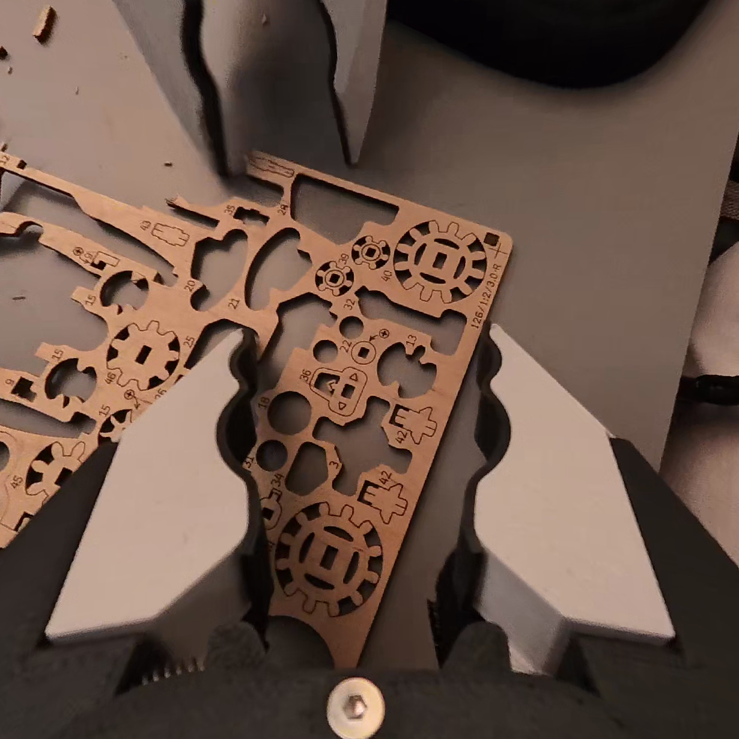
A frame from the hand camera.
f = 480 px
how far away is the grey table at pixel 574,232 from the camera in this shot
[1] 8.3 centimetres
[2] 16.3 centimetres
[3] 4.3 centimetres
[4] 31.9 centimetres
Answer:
[2]
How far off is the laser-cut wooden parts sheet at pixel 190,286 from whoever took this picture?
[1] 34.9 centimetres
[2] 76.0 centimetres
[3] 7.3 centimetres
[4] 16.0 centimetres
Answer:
[4]
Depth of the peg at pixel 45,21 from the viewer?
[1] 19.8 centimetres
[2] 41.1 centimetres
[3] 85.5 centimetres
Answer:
[1]
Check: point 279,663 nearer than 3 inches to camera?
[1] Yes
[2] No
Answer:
[2]
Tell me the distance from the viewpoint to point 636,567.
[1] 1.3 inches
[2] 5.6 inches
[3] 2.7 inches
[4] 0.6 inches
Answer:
[3]
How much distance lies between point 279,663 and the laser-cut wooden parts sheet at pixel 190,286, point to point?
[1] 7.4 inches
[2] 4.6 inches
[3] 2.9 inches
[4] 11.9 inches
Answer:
[2]
